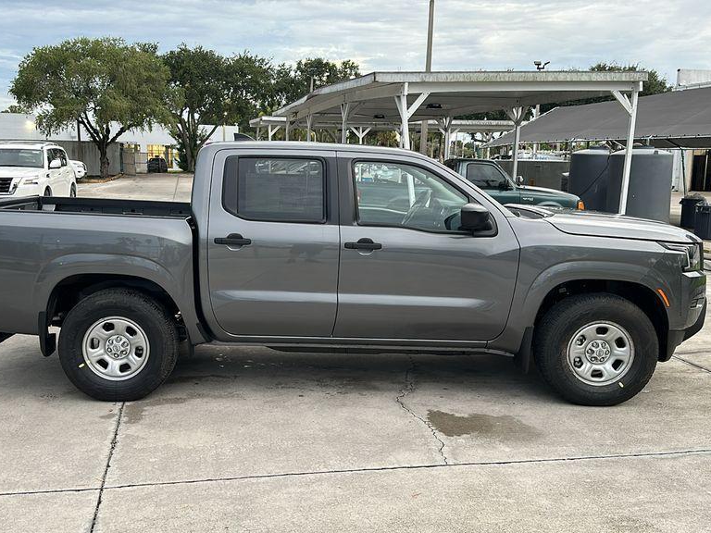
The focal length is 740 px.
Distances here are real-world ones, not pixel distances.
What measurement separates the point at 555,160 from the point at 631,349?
1062 inches

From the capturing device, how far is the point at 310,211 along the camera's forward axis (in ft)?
17.2

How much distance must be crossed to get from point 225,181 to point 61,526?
259 cm

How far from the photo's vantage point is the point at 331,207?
523 centimetres

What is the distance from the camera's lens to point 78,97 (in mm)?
38540

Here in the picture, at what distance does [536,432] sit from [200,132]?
58752 millimetres

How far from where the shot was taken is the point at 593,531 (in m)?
3.64

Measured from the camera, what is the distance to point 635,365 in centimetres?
537

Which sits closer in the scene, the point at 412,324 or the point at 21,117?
the point at 412,324

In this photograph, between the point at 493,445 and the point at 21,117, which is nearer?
the point at 493,445

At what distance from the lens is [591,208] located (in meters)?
18.5

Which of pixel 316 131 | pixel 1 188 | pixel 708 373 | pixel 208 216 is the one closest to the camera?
pixel 208 216

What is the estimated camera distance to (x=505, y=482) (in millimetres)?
4139

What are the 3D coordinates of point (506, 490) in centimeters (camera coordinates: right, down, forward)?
(81, 121, 403)

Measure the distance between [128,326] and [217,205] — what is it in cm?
106

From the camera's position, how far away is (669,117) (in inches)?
769

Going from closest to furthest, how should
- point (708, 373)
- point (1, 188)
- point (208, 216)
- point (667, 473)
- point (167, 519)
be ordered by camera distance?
point (167, 519) → point (667, 473) → point (208, 216) → point (708, 373) → point (1, 188)

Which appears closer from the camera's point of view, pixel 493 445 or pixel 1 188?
pixel 493 445

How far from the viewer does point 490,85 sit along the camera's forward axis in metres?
14.7

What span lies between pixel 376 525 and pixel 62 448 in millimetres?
2031

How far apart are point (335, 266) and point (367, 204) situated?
519 mm

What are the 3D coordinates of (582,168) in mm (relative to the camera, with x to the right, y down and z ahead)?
(5595, -2411, 18596)

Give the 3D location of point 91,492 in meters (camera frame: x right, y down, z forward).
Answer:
(-1.39, 1.19, 3.83)
